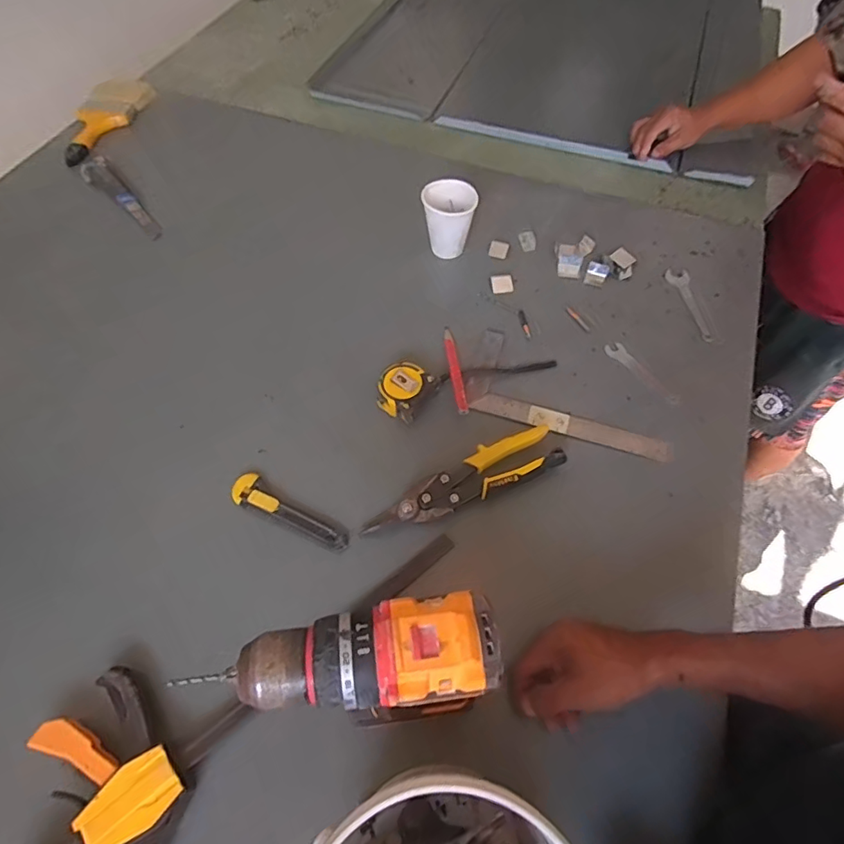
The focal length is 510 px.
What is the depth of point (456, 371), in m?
0.65
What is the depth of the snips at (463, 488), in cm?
56.9
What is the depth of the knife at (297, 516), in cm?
55.9
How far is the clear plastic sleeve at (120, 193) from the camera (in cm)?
84.0
